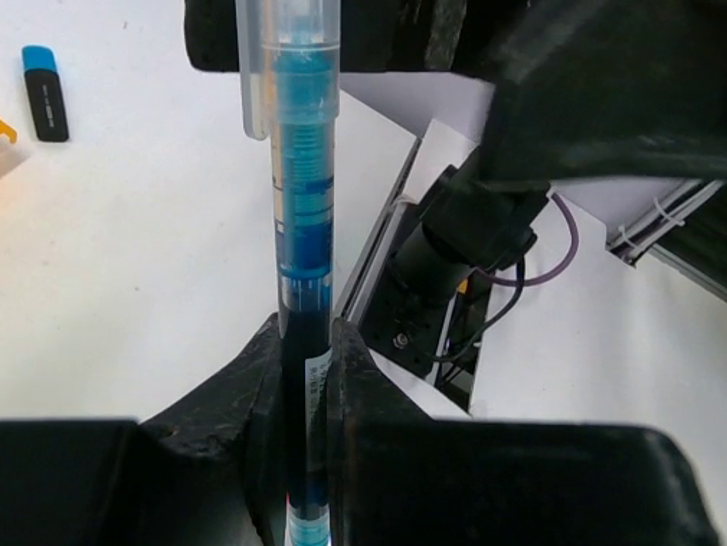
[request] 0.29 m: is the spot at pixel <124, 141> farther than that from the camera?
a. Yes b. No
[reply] a
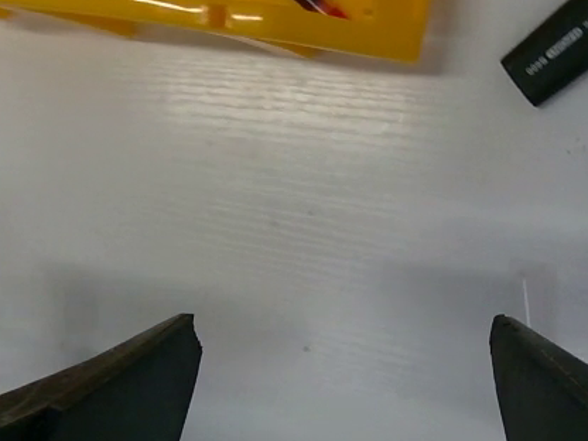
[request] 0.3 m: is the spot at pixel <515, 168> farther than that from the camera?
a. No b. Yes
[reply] a
